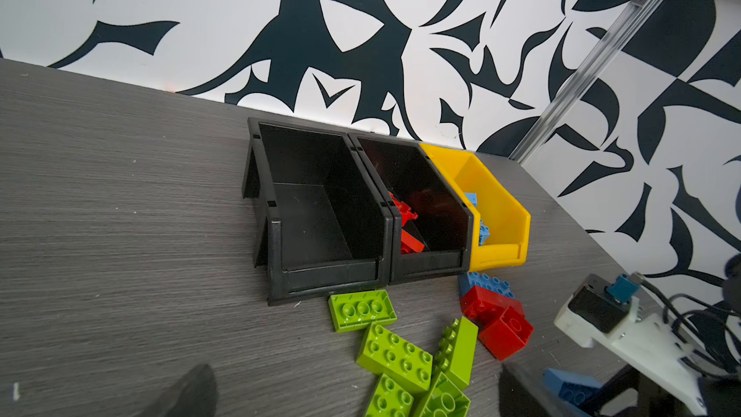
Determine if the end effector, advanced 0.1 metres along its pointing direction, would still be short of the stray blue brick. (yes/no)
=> Yes
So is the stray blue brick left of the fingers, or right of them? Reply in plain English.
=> For the stray blue brick, it's right.
